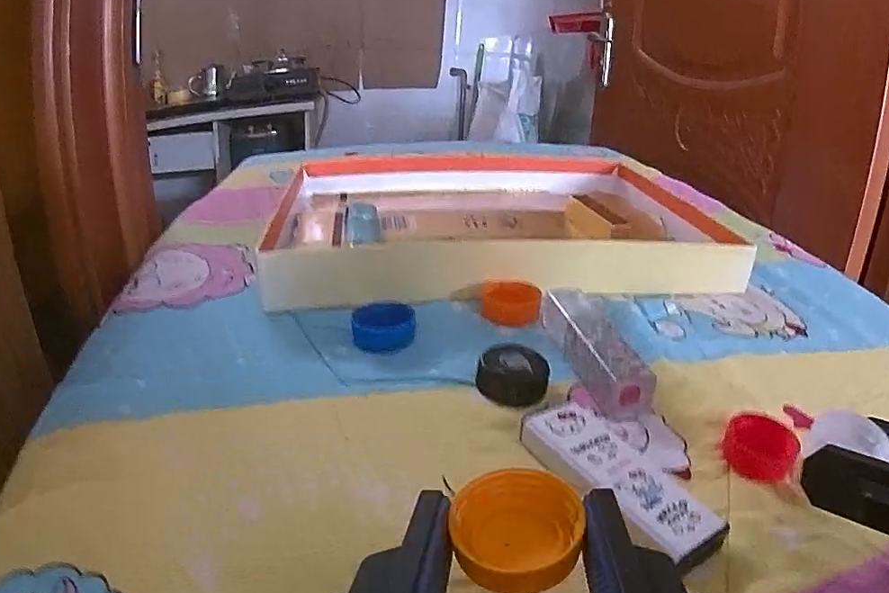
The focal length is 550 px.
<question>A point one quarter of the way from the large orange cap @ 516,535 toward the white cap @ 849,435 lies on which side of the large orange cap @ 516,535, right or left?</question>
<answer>Right.</answer>
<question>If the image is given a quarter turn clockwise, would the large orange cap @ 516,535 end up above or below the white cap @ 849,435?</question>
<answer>Above.</answer>
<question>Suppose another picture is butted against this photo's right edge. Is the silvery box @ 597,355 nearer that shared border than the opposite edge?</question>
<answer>Yes.</answer>
